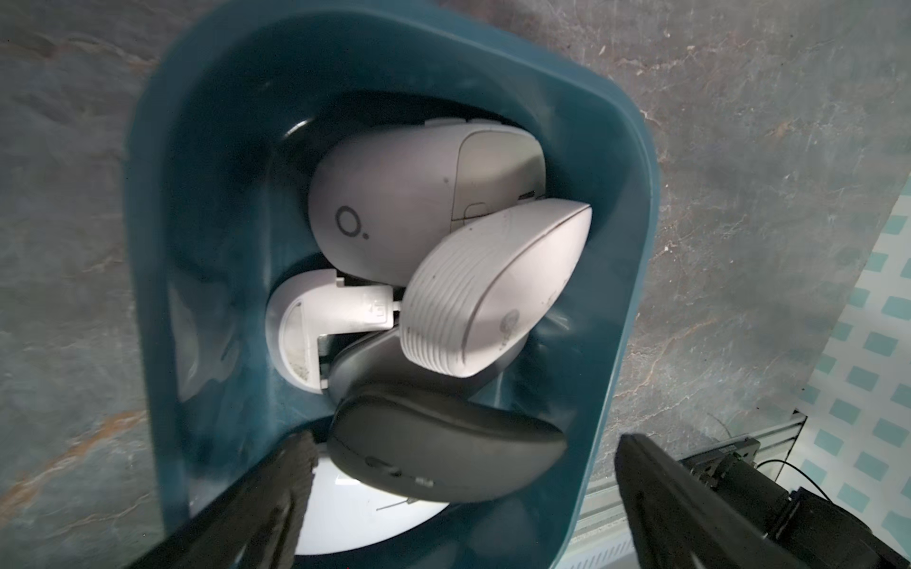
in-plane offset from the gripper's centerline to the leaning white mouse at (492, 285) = Right 10 millimetres and up 39 millimetres
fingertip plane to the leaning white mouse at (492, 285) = 28 millimetres
